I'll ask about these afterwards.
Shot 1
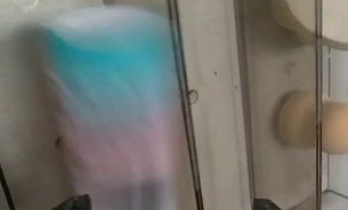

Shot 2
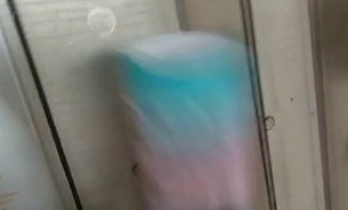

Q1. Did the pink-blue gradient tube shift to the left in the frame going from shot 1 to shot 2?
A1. no

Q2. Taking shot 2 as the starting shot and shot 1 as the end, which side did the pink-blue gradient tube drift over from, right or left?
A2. right

